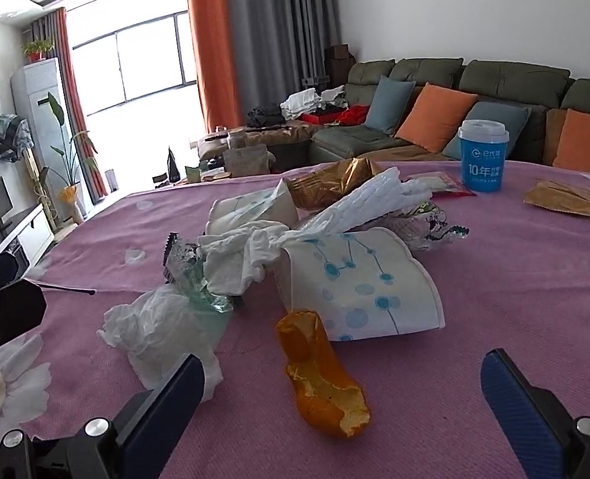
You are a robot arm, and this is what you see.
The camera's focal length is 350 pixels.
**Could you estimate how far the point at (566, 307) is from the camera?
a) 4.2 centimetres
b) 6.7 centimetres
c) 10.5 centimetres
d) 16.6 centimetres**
d

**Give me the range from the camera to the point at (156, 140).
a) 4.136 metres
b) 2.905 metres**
a

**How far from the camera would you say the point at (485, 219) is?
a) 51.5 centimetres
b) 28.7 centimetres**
b

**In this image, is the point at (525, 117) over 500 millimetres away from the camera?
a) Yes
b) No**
a

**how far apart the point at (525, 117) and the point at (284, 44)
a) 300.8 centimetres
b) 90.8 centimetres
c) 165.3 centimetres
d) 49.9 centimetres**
a

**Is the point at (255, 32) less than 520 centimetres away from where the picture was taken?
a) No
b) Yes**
b

